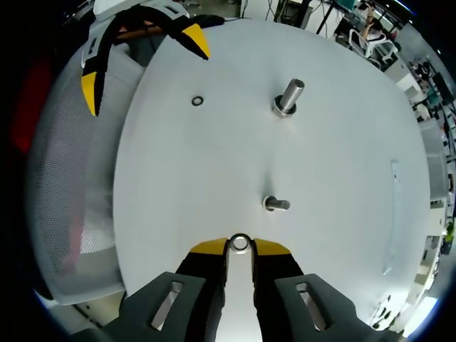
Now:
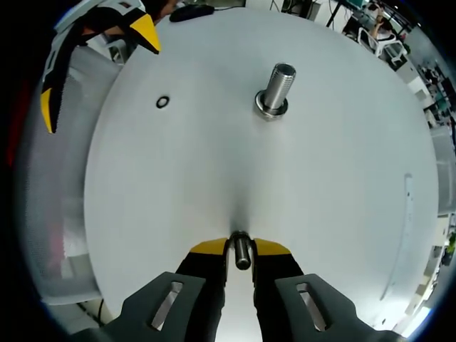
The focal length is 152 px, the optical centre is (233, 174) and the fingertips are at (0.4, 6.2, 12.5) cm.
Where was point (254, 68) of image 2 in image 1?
[268, 76]
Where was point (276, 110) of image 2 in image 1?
[288, 110]
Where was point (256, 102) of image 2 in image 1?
[273, 103]
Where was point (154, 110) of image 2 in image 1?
[190, 107]
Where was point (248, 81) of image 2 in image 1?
[264, 87]
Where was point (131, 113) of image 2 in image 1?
[167, 109]
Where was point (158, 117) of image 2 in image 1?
[195, 113]
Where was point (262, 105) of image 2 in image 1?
[278, 106]
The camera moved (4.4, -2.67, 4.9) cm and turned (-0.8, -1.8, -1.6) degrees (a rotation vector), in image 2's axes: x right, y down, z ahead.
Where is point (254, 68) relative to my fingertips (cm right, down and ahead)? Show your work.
Same point in image 1: (268, 76)
Lens distortion: too large to triangulate
Estimated depth ≈ 16.9 cm
Right of the camera ≈ 2.9 cm
Down from the camera ≈ -14.5 cm
Offset = (right, down, depth) - fingertips = (2.9, -14.5, 16.9) - (0.4, 6.2, 12.5) = (2.5, -20.7, 4.4) cm
Between the fingers? no
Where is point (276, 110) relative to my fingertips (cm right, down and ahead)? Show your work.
Same point in image 1: (288, 110)
Lens distortion: too large to triangulate
Estimated depth ≈ 14.0 cm
Right of the camera ≈ 4.4 cm
Down from the camera ≈ -6.5 cm
Offset = (right, down, depth) - fingertips = (4.4, -6.5, 14.0) - (0.4, 6.2, 12.5) = (4.0, -12.7, 1.5) cm
Between the fingers? no
